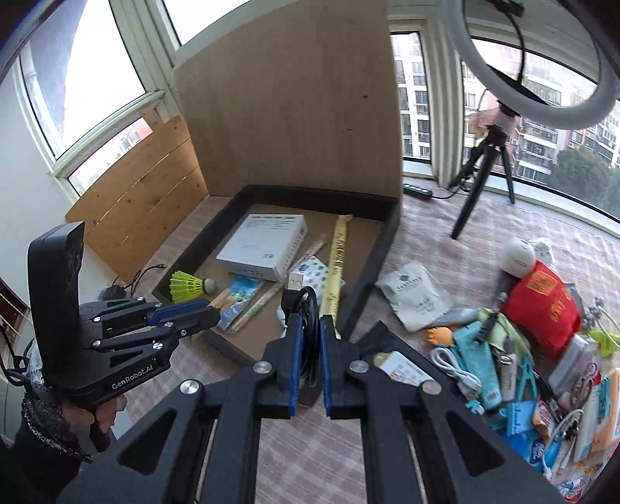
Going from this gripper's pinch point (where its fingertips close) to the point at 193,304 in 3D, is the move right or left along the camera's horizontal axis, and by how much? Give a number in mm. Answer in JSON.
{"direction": "left", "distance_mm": 105}

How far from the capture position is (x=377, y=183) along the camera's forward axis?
14.79 inches

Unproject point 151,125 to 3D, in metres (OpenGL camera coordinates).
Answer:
(-0.467, 0.391, -0.500)

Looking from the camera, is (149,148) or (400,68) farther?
(149,148)

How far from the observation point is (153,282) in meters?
0.47

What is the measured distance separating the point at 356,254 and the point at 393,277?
7.6 cm

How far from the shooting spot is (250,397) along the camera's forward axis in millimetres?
63

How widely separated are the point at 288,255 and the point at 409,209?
229mm

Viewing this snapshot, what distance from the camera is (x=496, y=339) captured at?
0.20m

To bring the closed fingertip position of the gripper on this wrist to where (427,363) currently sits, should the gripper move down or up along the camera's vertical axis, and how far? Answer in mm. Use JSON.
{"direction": "down", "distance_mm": 80}

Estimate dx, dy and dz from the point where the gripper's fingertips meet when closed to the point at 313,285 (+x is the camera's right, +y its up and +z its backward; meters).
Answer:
(0.002, 0.001, -0.182)

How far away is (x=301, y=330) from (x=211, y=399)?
0.169 ft

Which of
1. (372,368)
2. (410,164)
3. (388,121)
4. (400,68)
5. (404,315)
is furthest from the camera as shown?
(410,164)

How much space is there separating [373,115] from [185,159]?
556 mm

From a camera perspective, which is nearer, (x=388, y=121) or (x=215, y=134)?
(x=388, y=121)

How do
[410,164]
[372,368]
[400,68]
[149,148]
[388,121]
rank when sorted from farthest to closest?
[149,148] > [410,164] > [400,68] > [388,121] > [372,368]

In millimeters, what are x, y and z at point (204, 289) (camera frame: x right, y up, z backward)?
(-181, -52, -373)

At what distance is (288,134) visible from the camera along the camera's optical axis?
40.3 centimetres

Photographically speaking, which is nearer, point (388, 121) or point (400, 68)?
point (388, 121)

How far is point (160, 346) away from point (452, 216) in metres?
0.44

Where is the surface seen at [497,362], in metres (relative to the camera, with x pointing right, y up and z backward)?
(0.207, -0.115, -0.185)

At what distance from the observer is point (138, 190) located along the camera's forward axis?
49.8 cm

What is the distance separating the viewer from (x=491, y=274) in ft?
0.89

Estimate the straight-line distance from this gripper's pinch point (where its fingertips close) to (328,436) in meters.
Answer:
0.18

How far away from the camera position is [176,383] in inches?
11.56

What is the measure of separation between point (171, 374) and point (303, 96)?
512mm

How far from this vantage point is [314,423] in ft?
0.74
